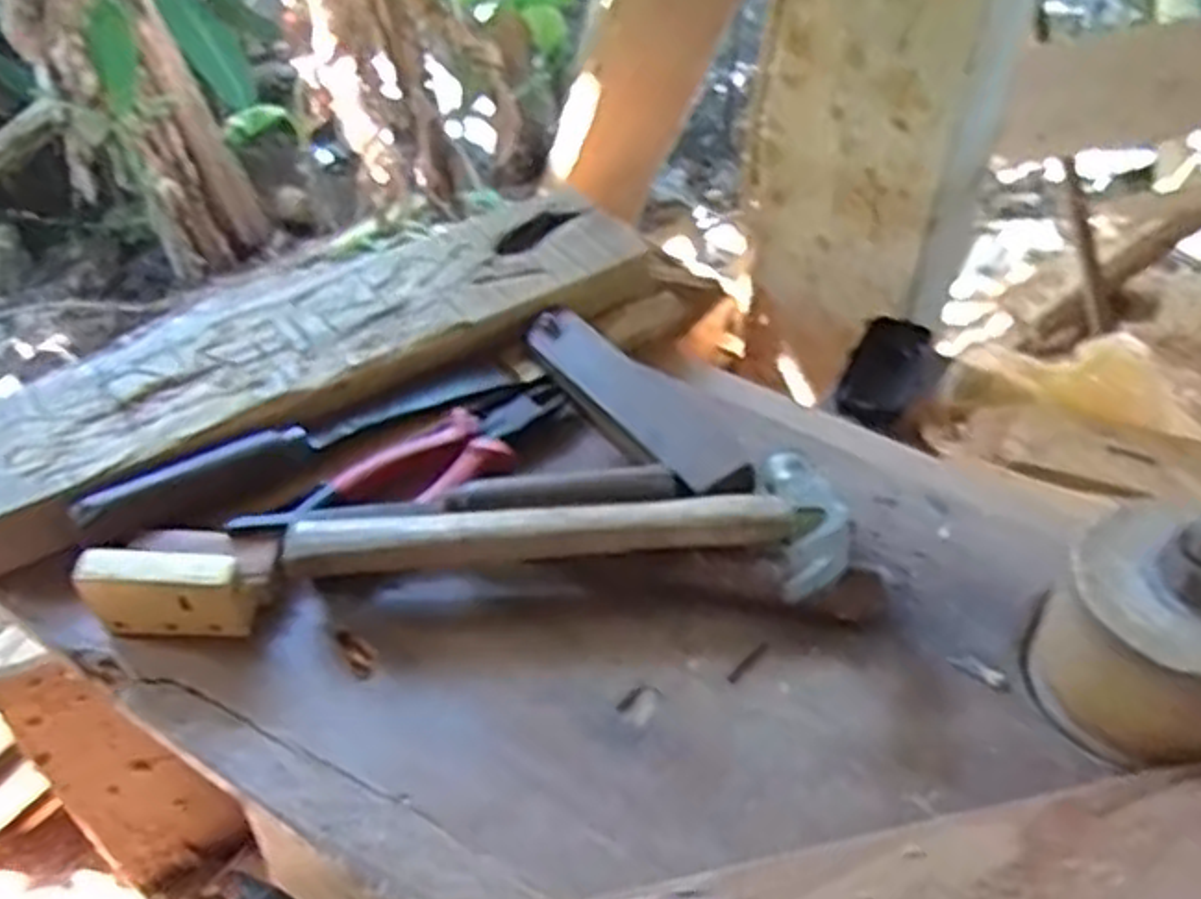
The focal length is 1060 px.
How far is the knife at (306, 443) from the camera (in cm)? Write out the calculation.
Edges: (76, 526), (513, 374)
True size across the view ~ 27.7 cm
Size in the image = sqrt((513 - 76)**2 + (526 - 374)**2) = 463 px
Distance = focal length * true size / size in the image = 1060 * 27.7 / 463 = 63.4 cm
